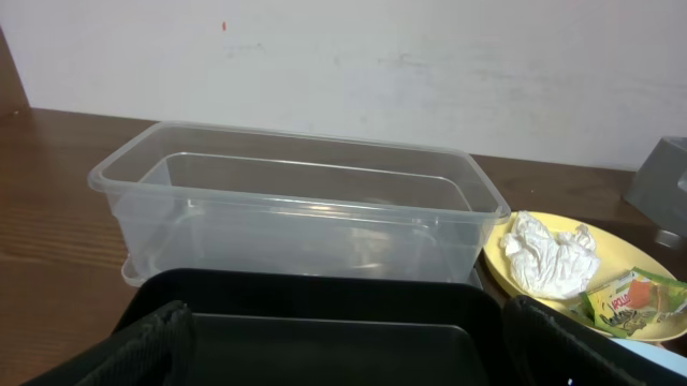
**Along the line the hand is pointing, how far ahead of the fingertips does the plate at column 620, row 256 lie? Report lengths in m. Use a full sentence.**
Only counting the approach direction, the plate at column 620, row 256 is forward of the fingertip plane by 0.238 m.

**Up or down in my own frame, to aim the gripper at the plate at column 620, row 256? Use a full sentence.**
In the end effector's frame, the vertical direction toward the plate at column 620, row 256 is down.

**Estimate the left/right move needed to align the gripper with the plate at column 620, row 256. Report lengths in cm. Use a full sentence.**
The lateral offset of the plate at column 620, row 256 from the gripper fingertips is 30.1 cm right.

